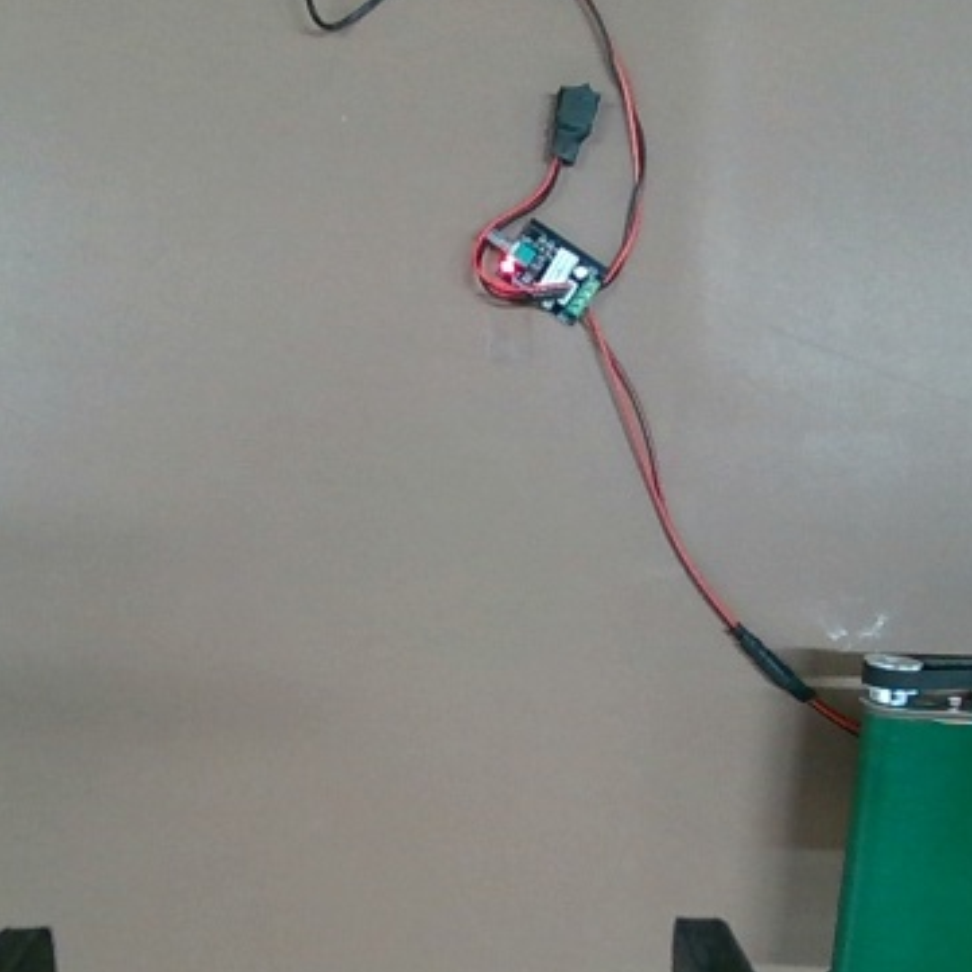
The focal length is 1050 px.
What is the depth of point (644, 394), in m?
0.562
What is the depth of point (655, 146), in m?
0.544
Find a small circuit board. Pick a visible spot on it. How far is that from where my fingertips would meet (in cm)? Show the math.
Where the fingertips would meet: at (371, 947), depth: about 16.4 cm
Small circuit board: at (539, 259), depth: about 54.2 cm
Ahead = object depth - fingertip depth = 54.2 - 16.4 = 37.8 cm
Right of the fingertips: about 6.4 cm
Down from the fingertips: about -21.5 cm
Total distance = sqrt(ahead^2 + right^2 + down^2) = sqrt(37.8^2 + 6.4^2 + (-21.5)^2) = 44.0 cm
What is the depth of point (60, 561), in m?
0.569
